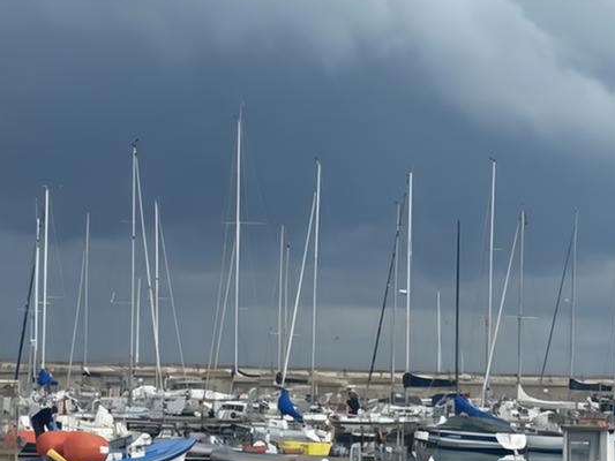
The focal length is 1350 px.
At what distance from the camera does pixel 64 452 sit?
48583 mm

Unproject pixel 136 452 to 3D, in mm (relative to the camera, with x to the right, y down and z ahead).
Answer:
(-6447, 8374, 51119)

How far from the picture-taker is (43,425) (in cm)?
5331

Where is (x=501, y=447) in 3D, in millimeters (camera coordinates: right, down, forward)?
(10215, 11454, 71605)

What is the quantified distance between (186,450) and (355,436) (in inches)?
584

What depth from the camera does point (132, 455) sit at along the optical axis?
50.8 m

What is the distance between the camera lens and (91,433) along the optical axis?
5221cm

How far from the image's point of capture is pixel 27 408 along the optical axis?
2940 inches

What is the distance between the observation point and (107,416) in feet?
206

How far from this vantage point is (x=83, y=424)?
59.9 metres

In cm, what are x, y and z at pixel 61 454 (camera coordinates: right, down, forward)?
(-879, 802, 4843)

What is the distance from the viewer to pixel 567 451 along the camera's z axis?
42.4m

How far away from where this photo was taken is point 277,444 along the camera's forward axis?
61.7 m

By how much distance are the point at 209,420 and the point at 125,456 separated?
2176cm

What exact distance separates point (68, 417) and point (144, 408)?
20.5m

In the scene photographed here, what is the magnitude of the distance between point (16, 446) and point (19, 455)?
1.80 meters

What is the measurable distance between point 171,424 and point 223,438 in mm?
6050
